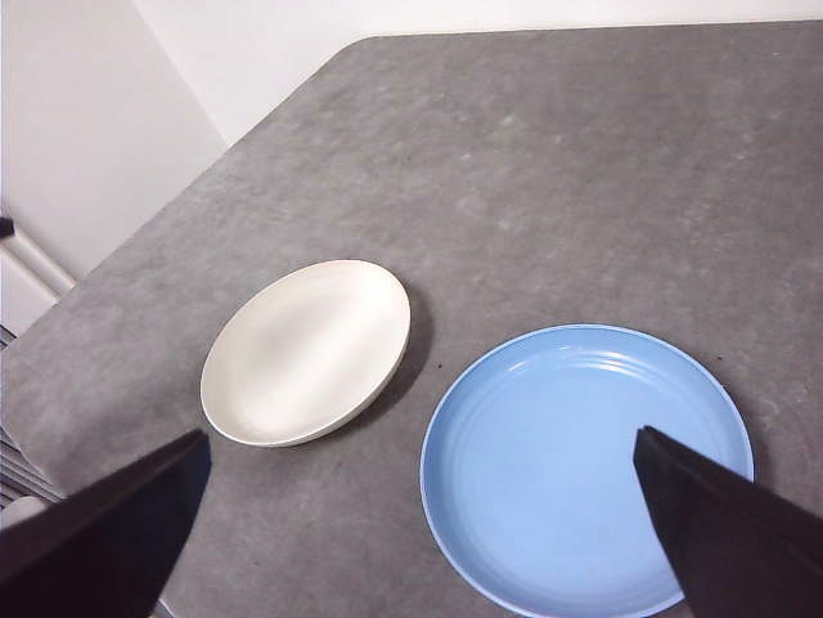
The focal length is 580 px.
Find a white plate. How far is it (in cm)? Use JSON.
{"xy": [306, 350], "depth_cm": 53.8}
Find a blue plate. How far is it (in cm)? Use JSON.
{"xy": [579, 464], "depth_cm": 37.8}
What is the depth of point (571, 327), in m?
0.423
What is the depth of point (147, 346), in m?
0.623
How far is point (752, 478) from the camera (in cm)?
32.1
